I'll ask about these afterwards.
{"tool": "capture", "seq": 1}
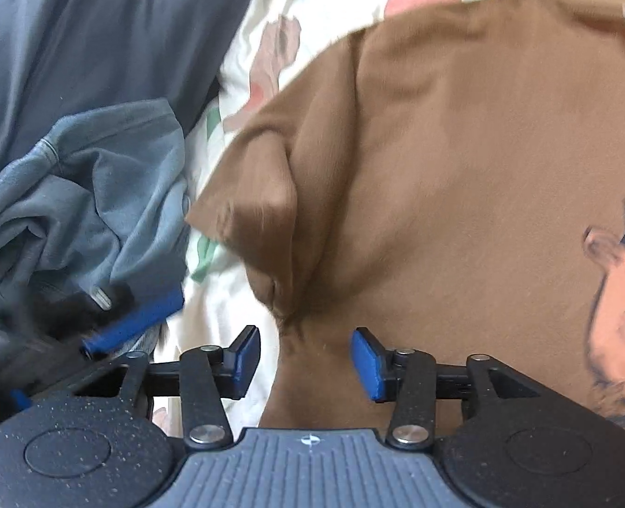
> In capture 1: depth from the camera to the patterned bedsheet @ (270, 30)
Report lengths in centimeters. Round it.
Around 32 cm.
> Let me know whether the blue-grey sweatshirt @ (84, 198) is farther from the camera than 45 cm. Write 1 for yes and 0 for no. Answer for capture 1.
0
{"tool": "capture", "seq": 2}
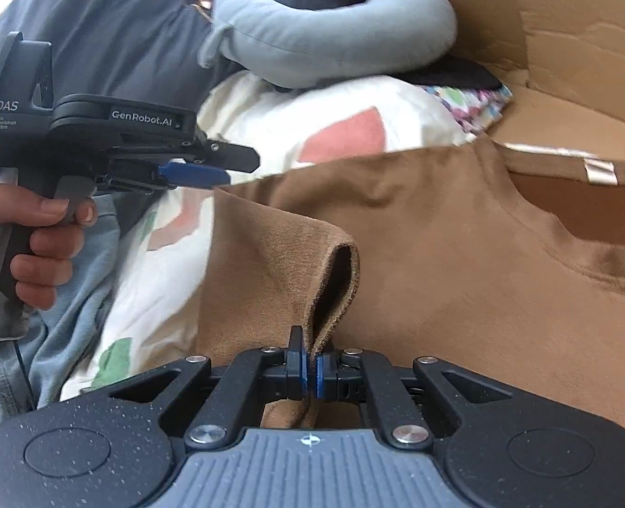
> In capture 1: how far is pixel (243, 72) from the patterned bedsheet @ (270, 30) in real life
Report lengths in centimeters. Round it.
The distance is about 6 cm.
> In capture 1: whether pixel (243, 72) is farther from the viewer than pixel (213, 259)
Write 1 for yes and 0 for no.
1
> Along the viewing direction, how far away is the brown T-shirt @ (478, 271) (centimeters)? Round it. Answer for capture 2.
About 19 cm.
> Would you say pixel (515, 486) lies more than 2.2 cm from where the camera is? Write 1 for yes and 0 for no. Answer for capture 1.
1
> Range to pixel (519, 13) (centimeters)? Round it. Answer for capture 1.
It's 19 cm away.
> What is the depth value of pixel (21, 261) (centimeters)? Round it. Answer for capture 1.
23 cm or so.
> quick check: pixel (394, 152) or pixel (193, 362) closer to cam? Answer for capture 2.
Going with pixel (193, 362).
